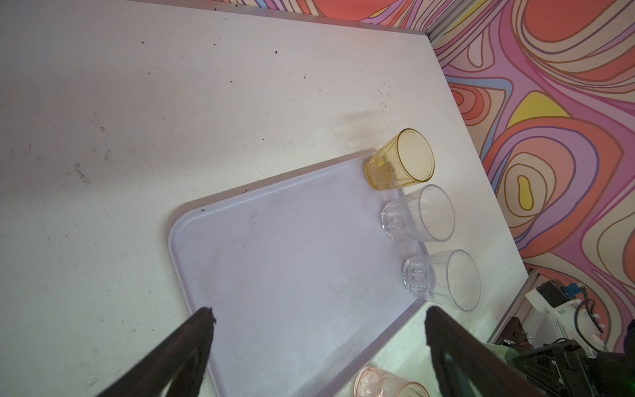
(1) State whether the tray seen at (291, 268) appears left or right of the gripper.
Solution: Left
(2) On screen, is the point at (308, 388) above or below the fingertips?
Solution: Below
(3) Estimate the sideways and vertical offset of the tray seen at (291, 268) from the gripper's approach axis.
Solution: Left by 3 centimeters; down by 13 centimeters
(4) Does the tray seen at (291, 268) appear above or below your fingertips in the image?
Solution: Above
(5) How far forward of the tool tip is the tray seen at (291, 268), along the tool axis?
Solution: Roughly 17 centimeters
